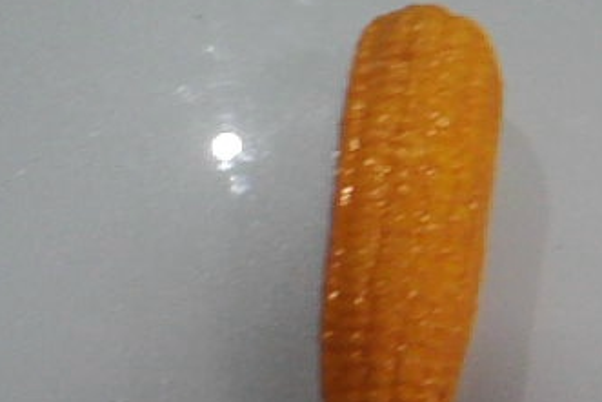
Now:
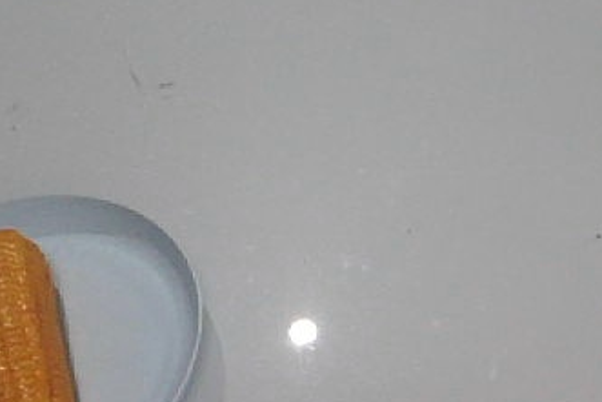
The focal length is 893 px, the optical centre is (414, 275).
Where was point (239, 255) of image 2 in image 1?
out of view
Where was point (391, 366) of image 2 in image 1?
[188, 229]
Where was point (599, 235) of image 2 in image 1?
out of view
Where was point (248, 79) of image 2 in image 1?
out of view
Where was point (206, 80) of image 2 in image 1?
out of view
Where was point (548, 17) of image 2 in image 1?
out of view
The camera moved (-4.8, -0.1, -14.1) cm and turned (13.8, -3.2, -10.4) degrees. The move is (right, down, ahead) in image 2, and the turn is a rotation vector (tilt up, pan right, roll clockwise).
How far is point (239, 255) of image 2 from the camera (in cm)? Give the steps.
Match in image 1: out of view, so can't triangulate
Estimated depth ≈ 47.0 cm
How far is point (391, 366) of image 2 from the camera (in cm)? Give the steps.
Match in image 1: (188, 229)
Lens distortion: small
Corrected for the turn = (188, 229) rotated by (-13.8, 3.2, 10.4) degrees = (230, 408)
Disparity in x = 230 − 391 = -161 px
Pixels from centre = 230 − 414 = -184 px
Depth = (focal length × move right − pixels from centre × move ahead) ÷ disparity = (893 × (-4.8) − (-184) × (-14.1)) ÷ (-161) = (-4286.4 − 2594.4) ÷ (-161) = -6880.8 ÷ (-161) = 42.7 cm
